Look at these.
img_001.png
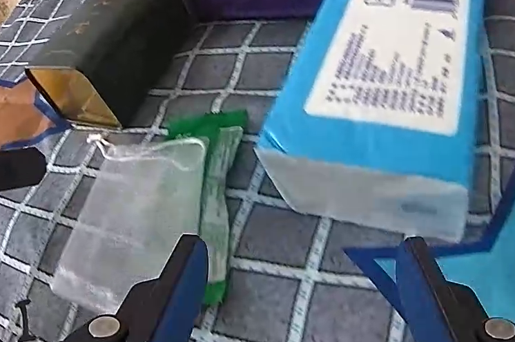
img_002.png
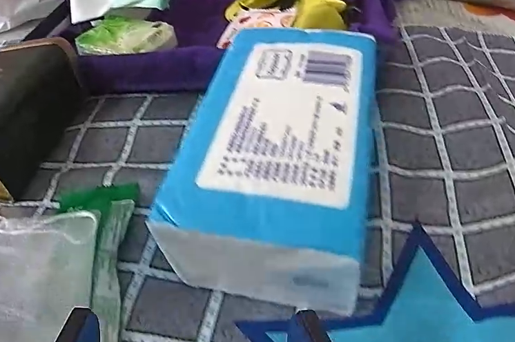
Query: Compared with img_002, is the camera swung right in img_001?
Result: no
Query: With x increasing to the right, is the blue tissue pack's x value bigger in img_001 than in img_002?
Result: yes
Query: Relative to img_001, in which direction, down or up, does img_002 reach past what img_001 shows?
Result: up
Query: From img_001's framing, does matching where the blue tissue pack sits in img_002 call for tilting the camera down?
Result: no
